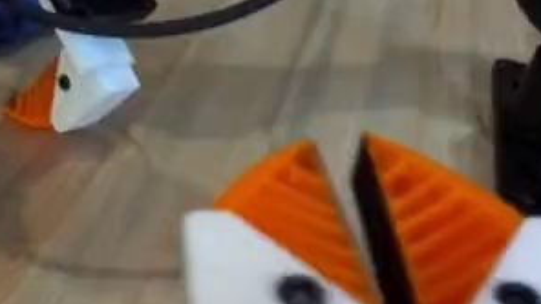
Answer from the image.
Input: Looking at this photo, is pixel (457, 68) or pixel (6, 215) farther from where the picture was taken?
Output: pixel (457, 68)
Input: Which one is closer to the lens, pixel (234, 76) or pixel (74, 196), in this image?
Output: pixel (74, 196)
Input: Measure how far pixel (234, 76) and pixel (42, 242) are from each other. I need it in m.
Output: 0.222m
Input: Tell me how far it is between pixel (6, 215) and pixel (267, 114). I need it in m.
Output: 0.204m
